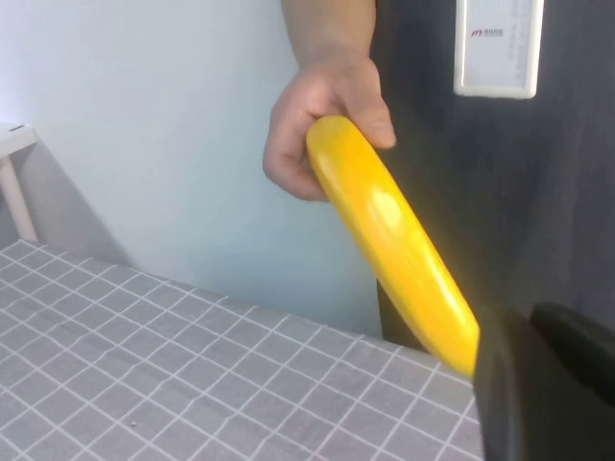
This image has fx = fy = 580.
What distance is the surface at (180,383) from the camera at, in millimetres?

678

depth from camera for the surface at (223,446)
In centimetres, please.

59.9

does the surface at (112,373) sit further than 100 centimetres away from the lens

No

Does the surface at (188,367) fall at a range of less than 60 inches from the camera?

Yes

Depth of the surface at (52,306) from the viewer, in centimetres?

81.6

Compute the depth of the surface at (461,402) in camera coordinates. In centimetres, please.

63.6

